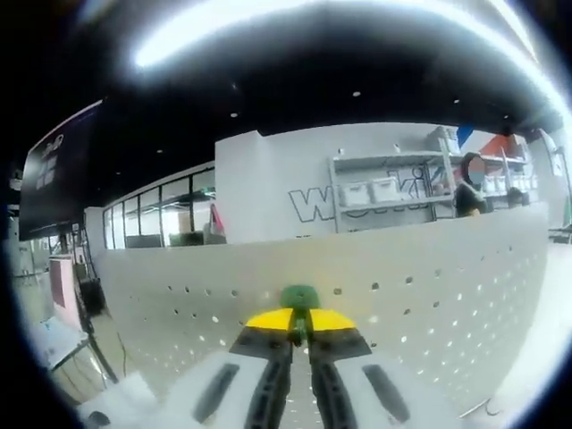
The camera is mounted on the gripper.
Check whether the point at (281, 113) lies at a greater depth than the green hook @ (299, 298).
Yes

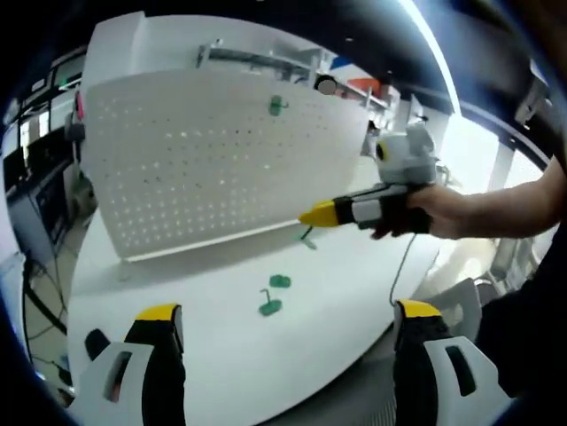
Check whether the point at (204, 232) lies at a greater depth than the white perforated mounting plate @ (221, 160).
Yes

